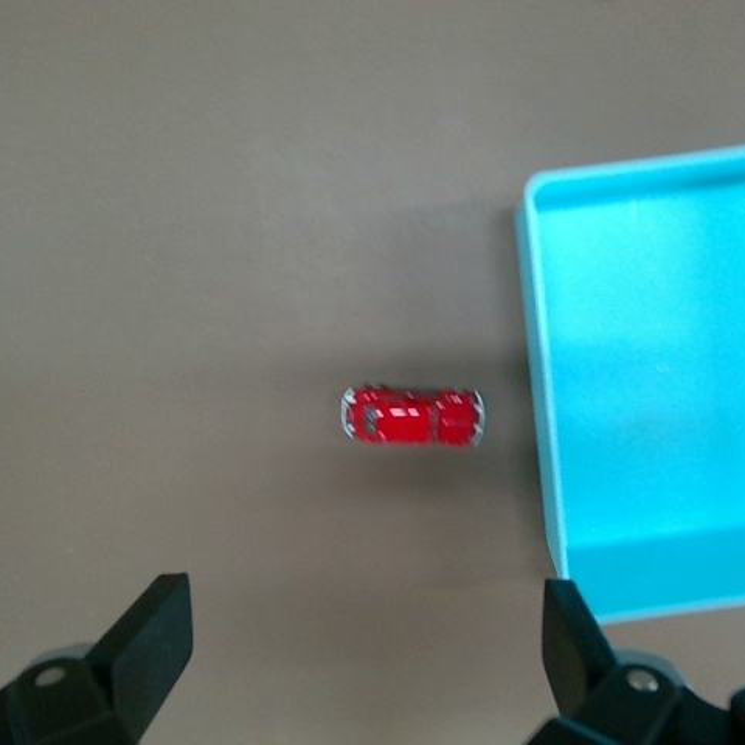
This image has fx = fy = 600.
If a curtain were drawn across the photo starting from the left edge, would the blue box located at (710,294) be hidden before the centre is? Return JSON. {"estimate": "no"}
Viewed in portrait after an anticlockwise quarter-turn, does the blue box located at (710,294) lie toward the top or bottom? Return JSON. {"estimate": "top"}
